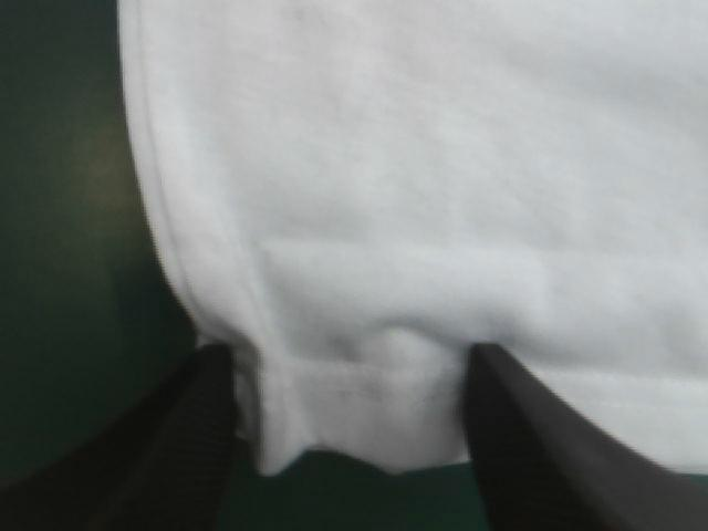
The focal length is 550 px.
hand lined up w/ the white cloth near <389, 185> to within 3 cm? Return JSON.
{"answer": false}
